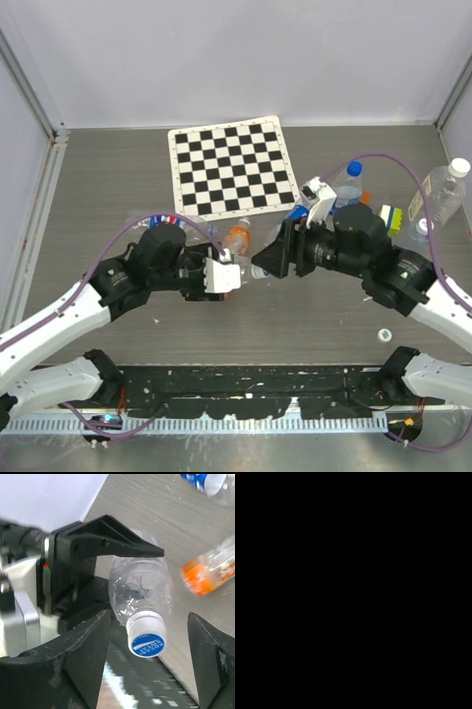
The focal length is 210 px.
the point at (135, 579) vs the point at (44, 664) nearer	the point at (44, 664)
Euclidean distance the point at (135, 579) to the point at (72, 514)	62 cm
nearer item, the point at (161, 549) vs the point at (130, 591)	the point at (130, 591)
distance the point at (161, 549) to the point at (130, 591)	7 cm
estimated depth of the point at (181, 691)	37 cm
